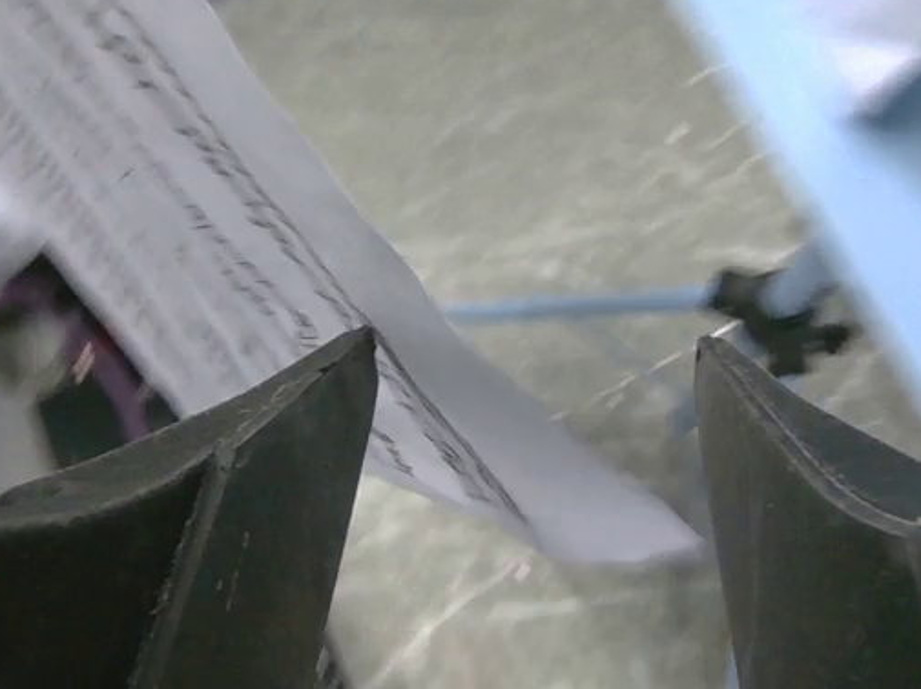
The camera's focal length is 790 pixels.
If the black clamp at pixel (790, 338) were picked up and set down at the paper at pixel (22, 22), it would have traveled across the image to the left.
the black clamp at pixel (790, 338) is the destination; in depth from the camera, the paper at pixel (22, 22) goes farther
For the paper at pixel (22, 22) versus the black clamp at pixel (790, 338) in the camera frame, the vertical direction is up.
